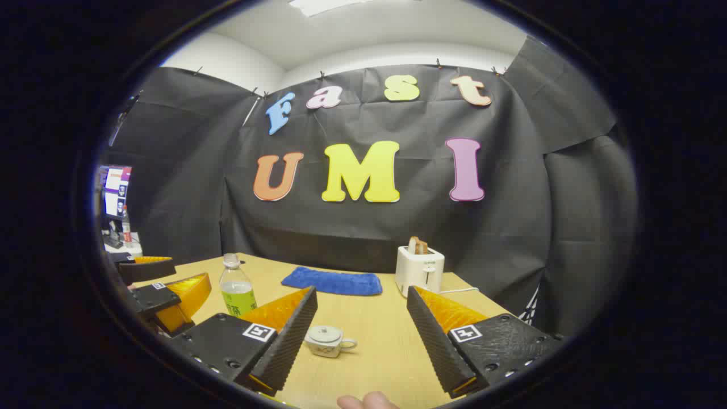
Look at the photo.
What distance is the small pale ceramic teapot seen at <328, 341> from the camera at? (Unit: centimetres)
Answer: 21 cm
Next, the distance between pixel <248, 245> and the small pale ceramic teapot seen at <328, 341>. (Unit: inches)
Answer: 36 in
